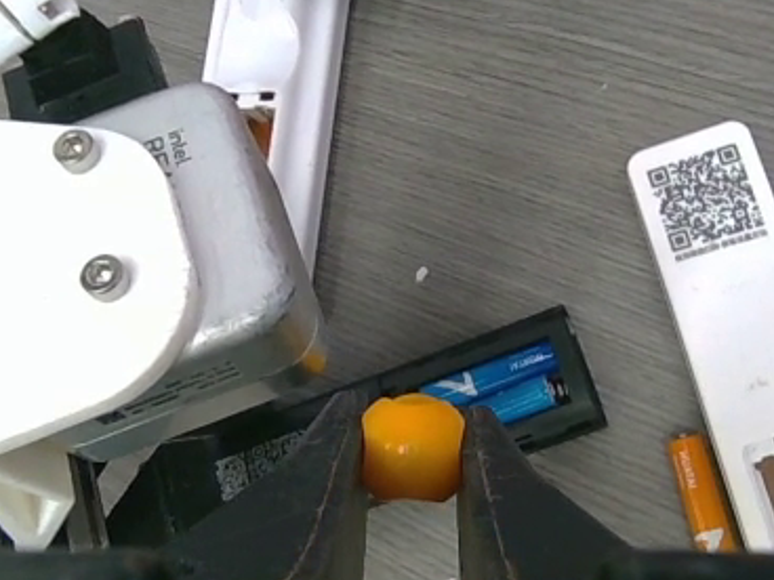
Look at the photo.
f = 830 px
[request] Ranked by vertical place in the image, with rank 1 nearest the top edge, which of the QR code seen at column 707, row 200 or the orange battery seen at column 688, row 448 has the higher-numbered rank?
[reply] The orange battery.
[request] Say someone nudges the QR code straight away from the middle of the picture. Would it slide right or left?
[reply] Right.
